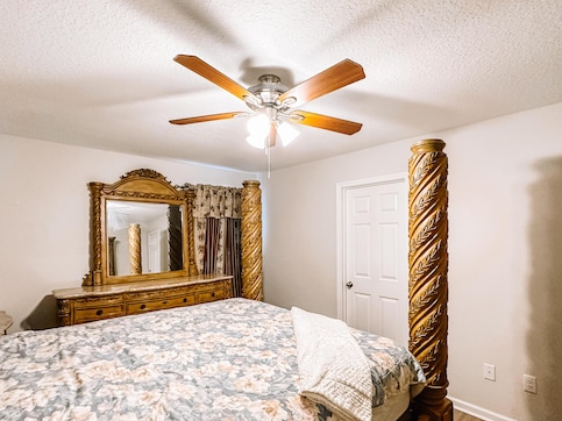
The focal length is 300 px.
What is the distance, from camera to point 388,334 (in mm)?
2935

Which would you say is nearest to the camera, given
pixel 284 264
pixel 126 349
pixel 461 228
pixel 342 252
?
pixel 126 349

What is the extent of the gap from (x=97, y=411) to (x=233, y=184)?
11.3 ft

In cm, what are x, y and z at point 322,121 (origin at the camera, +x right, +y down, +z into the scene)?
(25, -51, 182)

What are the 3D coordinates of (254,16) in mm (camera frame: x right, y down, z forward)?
(-109, -794, 1324)

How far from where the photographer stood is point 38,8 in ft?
4.27

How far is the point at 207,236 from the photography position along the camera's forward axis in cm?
389

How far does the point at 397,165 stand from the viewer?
2965mm

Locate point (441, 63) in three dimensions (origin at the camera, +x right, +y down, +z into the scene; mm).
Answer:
(858, -774, 1657)

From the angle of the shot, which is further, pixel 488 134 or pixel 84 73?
pixel 488 134

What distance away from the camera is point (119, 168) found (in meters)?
3.35

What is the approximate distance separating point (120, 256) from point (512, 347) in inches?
144

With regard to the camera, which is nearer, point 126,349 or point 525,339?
point 126,349

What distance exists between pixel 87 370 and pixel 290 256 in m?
2.79

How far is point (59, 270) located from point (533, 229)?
4.04 m

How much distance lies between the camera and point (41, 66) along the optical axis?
170cm

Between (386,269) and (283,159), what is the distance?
5.67ft

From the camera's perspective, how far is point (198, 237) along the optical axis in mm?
3800

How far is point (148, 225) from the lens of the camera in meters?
3.50

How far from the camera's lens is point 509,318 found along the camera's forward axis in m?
2.18

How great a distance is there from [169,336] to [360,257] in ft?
6.98

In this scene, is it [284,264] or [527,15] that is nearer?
[527,15]

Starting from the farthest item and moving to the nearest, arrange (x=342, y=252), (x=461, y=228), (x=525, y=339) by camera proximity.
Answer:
(x=342, y=252)
(x=461, y=228)
(x=525, y=339)
